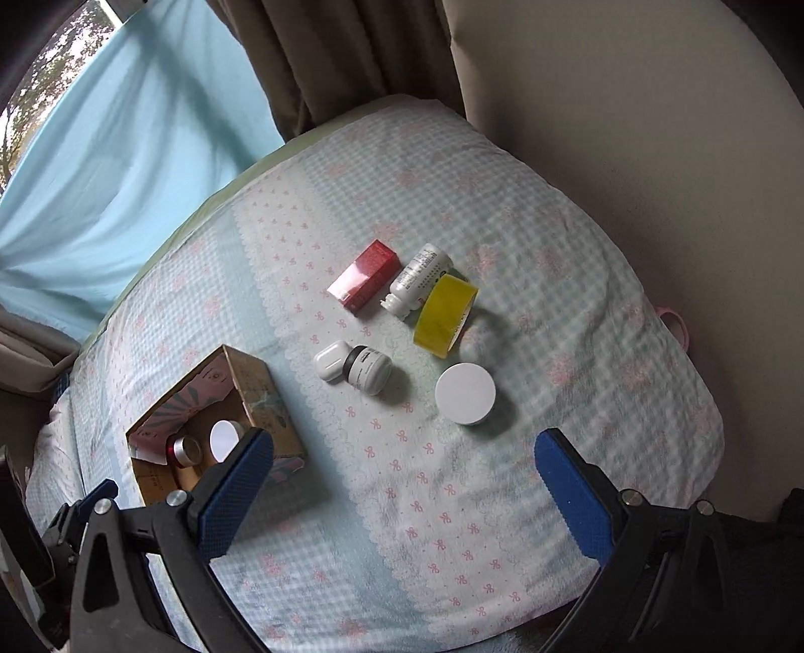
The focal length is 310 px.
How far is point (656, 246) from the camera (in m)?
0.40
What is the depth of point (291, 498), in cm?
39.0
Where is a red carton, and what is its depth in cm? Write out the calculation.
Location: (378, 263)
Opposite edges: (340, 302), (392, 250)
Apparent span = sqrt((392 - 340)**2 + (302 - 250)**2) = 74 px
True span ~ 10.1 cm
Distance from the camera = focal length * true span / apparent span = 310 * 10.1 / 74 = 42.3 cm
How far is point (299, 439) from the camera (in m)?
0.41
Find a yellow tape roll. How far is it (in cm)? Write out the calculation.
Location: (447, 307)
Opposite edges: (426, 349), (461, 280)
Apparent span = sqrt((461 - 426)**2 + (349 - 280)**2) = 77 px
True span ~ 8.8 cm
Distance from the camera = focal length * true span / apparent span = 310 * 8.8 / 77 = 35.4 cm
